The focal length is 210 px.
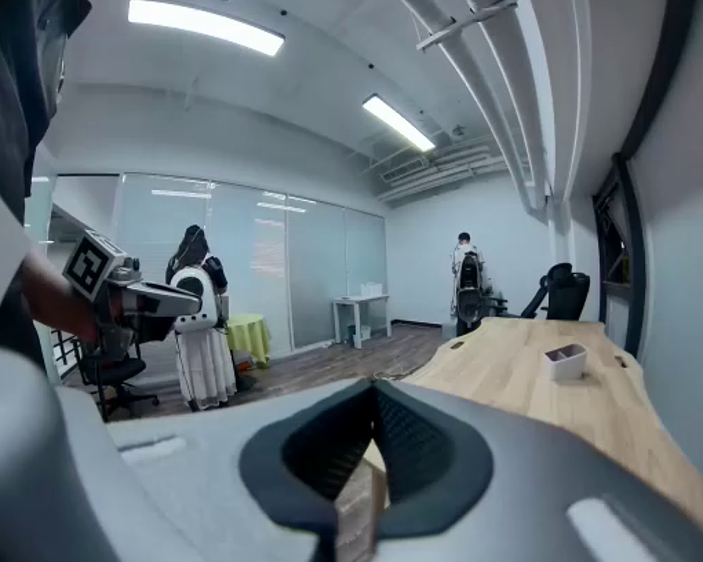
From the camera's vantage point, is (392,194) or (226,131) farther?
(392,194)

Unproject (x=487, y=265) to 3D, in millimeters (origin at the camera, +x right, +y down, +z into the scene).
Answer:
(2258, -261, 3031)

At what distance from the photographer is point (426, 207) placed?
12.705 feet

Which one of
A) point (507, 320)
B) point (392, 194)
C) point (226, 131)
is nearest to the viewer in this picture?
point (507, 320)

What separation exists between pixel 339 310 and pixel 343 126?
3057 mm

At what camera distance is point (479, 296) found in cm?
247.5

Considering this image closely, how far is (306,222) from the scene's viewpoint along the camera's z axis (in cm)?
331.8

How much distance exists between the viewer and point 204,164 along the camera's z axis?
229.8 centimetres

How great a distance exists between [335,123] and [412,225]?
7.912 ft

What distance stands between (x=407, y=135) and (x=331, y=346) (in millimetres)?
3366

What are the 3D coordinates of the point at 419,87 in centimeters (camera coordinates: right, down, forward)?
(79.1, -243.6, 192.7)

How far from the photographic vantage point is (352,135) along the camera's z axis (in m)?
3.093

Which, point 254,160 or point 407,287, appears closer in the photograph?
point 254,160

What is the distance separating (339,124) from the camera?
2825 mm

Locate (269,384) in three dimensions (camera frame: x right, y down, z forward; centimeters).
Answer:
(-92.9, 115.3, 213.7)

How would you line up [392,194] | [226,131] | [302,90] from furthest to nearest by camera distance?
[392,194]
[226,131]
[302,90]

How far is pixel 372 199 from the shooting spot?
13.753 feet

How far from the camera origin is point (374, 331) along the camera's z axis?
3925 mm

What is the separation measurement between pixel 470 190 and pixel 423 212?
1015 millimetres

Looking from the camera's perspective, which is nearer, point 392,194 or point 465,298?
point 465,298

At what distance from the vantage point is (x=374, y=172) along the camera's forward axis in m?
4.098

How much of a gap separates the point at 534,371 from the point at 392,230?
13.762 ft

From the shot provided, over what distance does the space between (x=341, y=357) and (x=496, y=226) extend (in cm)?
326.9
